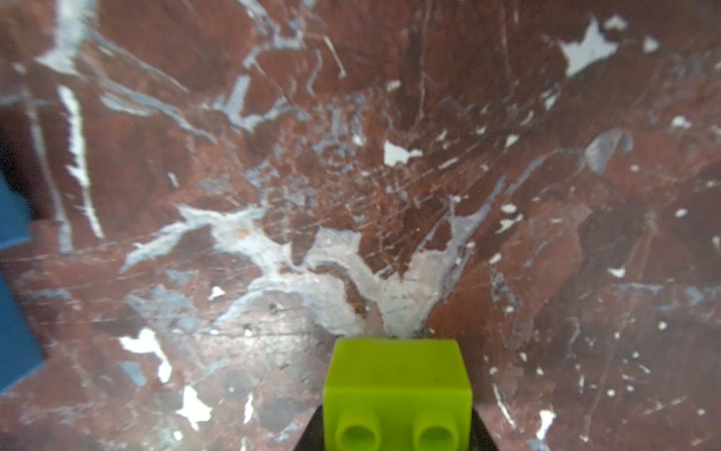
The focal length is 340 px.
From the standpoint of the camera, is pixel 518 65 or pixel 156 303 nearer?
pixel 518 65

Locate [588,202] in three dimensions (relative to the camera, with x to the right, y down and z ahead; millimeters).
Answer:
(59, -6, 84)

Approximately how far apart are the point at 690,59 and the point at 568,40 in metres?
0.030

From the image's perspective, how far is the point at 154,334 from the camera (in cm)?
10.4

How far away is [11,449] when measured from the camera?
119 mm

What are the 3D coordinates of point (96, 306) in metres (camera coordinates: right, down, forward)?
(-0.073, 0.021, 0.103)

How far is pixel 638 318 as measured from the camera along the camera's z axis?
0.090 metres

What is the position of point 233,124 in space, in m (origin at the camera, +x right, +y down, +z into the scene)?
(-0.031, -0.023, 0.087)

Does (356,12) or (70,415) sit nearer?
(356,12)

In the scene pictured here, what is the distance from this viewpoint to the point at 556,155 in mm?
82

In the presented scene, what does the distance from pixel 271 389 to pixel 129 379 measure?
0.138 feet

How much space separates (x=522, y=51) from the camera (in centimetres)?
7.7

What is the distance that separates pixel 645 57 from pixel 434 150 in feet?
0.174

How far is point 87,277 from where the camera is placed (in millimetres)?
101

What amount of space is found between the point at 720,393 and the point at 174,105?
0.172m

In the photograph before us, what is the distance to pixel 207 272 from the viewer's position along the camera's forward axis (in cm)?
9.8

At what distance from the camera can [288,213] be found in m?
0.092

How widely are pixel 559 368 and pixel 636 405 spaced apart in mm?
28

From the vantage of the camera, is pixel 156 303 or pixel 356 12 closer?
pixel 356 12

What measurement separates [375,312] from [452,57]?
65mm

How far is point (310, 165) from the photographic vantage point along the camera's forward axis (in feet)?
0.289
